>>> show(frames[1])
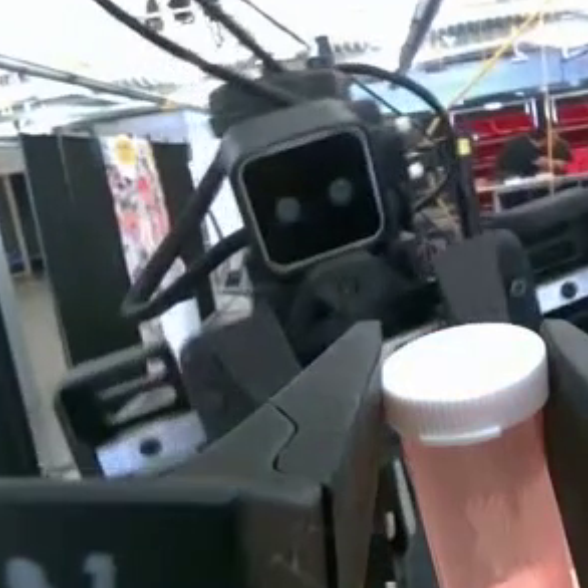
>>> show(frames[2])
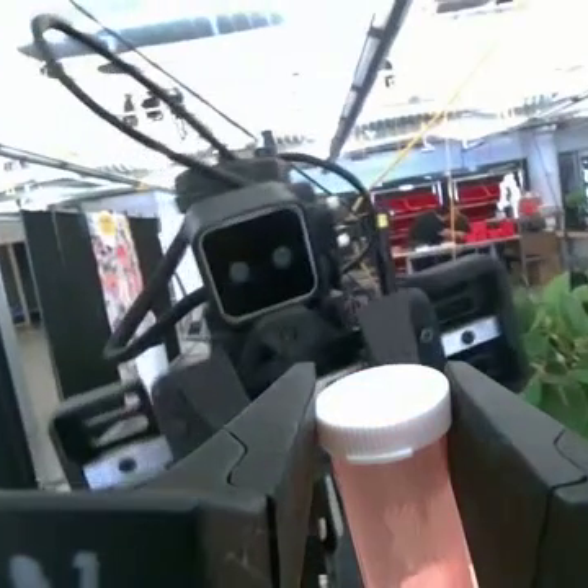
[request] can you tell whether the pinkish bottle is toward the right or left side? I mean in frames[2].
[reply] right
